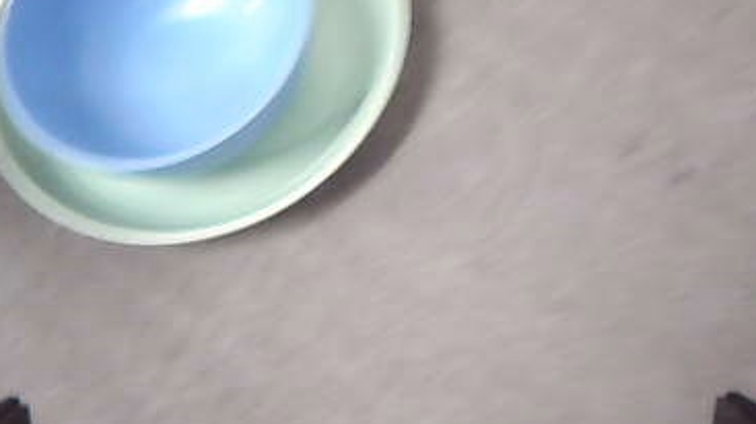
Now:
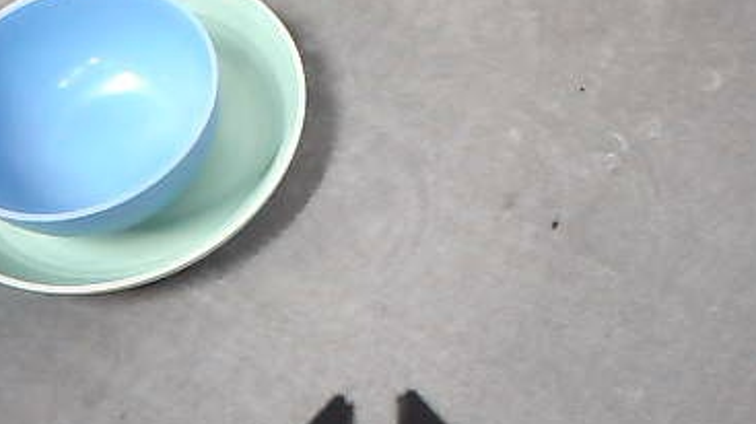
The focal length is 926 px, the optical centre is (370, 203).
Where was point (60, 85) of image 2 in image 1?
[136, 6]
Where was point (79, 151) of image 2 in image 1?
[155, 78]
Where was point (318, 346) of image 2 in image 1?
[411, 307]
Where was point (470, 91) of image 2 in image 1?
[590, 15]
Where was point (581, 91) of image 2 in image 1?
[721, 17]
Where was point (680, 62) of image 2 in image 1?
out of view
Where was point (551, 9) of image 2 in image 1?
out of view
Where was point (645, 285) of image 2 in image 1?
out of view
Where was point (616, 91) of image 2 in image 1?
out of view
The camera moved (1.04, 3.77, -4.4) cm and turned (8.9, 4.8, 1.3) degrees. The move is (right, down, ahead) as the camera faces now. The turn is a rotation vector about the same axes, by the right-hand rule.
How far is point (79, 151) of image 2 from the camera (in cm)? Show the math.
Match in image 1: (155, 78)
Lens distortion: small
Without the rotation = (155, 78) rotated by (-8.9, -4.8, -1.3) degrees = (72, 227)
Disparity in y = 227 - 151 = 76 px
Pixels from centre = 227 - 203 = 24 px
Depth = (focal length * move down - pixels from centre * move ahead) / disparity = (926 * 3.77 - 24 * (-4.4)) / 76 = (3491.02 - (-105.6)) / 76 = 3596.62 / 76 = 47.3 cm
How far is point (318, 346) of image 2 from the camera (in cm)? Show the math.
Match in image 1: (411, 307)
Lens distortion: small
Without the rotation = (411, 307) rotated by (-8.9, -4.8, -1.3) degrees = (337, 456)
Disparity in y = 456 - 346 = 110 px
Pixels from centre = 456 - 203 = 253 px
Depth = (focal length * move down - pixels from centre * move ahead) / disparity = (926 * 3.77 - 253 * (-4.4)) / 110 = (3491.02 - (-1113.2)) / 110 = 4604.22 / 110 = 41.9 cm
